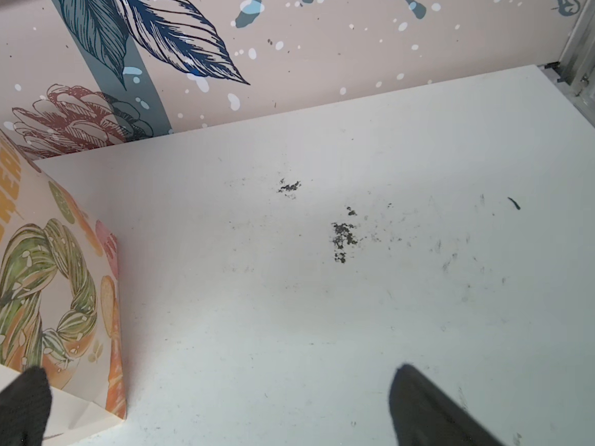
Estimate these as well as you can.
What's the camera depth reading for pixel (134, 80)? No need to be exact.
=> 47 cm
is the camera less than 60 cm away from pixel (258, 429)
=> Yep
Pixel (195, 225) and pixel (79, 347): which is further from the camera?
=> Pixel (195, 225)
